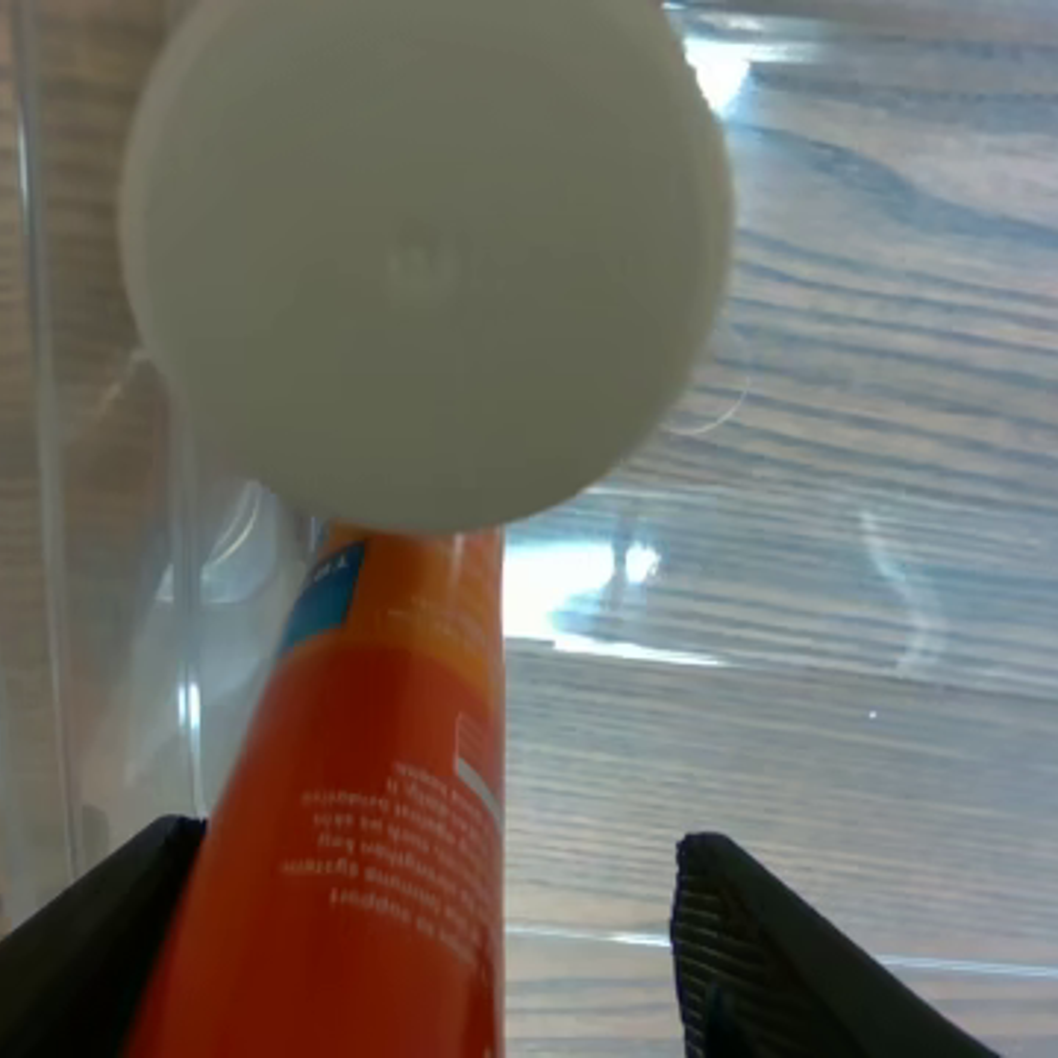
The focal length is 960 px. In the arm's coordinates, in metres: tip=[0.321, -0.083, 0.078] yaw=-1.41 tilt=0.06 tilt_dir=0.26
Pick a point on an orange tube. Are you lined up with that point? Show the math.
Orange tube: pixel (333, 938)
Where the gripper would land: (438, 533)
Gap right in the image: about -0.006 m
Gap up in the image: about 0.015 m (as if seen from straight overhead; perspective puts the point's pixel below the landing spot)
Image right, in the arm's axes = (cos(yaw), sin(yaw)) = (cos(-1.41), sin(-1.41)) = (0.160, -0.987)
Image up, in the arm's axes = (-sin(yaw), cos(yaw)) = (0.987, 0.160)
Move = gap right * image right + gap up * image up = -0.006 * (0.160, -0.987) + 0.015 * (0.987, 0.160) = (0.014, 0.008) m
Target = tip + move = (0.321, -0.083) + (0.014, 0.008) = (0.335, -0.075) m
Length of the move = sqrt(0.014^2 + 0.008^2) = 0.016 m
Lined up (within 0.02 m)? 0.016 < 0.02, so yes
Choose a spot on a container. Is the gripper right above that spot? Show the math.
Container: pixel (941, 627)
Where the gripper would land: (438, 533)
Gap right in the image: about 0.096 m
Gap up in the image: about -0.018 m
Image right, in the arm's axes = (cos(yaw), sin(yaw)) = (cos(-1.41), sin(-1.41)) = (0.160, -0.987)
Image up, in the arm's axes = (-sin(yaw), cos(yaw)) = (0.987, 0.160)
Move = gap right * image right + gap up * image up = 0.096 * (0.160, -0.987) + (-0.018) * (0.987, 0.160) = (-0.002, -0.098) m
Target = tip + move = (0.321, -0.083) + (-0.002, -0.098) = (0.319, -0.181) m
Length of the move = sqrt((-0.002)^2 + (-0.098)^2) = 0.098 m
Lined up (within 0.02 m)? 0.098 >= 0.02, so no
